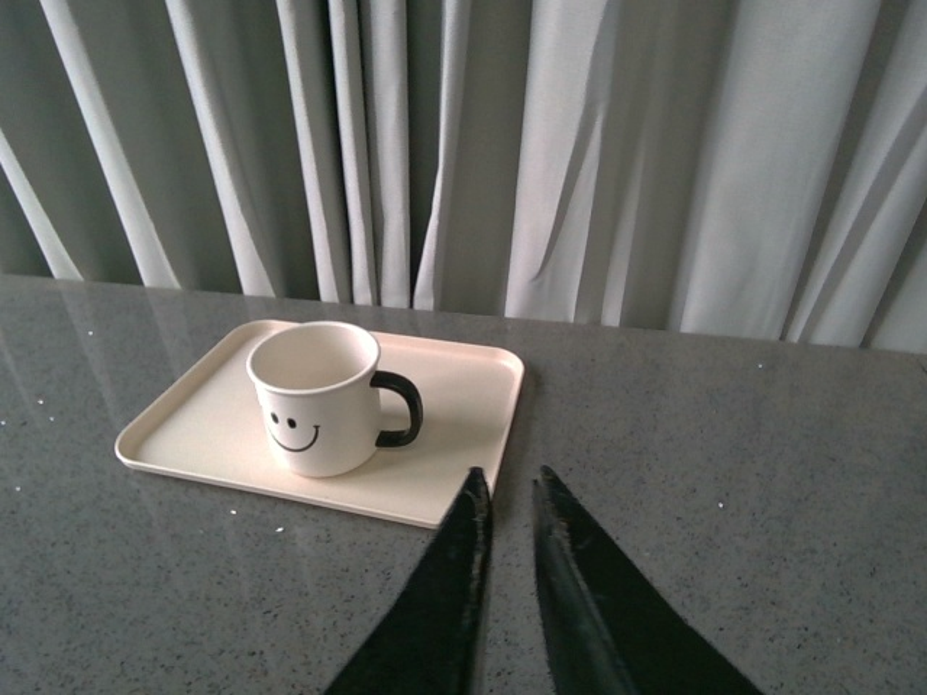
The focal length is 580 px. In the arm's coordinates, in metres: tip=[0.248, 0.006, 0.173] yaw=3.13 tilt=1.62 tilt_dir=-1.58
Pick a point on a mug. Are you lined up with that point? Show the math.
Mug: at (313, 372)
Where the gripper would land if lowered vertically: below the picture
Offset right in the picture ≈ -0.134 m
Offset up in the picture ≈ 0.330 m
Picture right, in the arm's axes = (cos(yaw), sin(yaw)) = (cos(3.13), sin(3.13)) = (-1.000, 0.012)
Picture up, in the arm's axes = (-sin(yaw), cos(yaw)) = (-0.012, -1.000)
Move = offset right × picture right + offset up × picture up = -0.134 × (-1.000, 0.012) + 0.330 × (-0.012, -1.000) = (0.130, -0.332) m
New position = tip + move = (0.248, 0.006) + (0.130, -0.332) = (0.378, -0.326) m
Length of the move = √(0.130² + (-0.332)²) = 0.357 m
Lined up (within 0.02 m)? 0.357 ≥ 0.02, so no
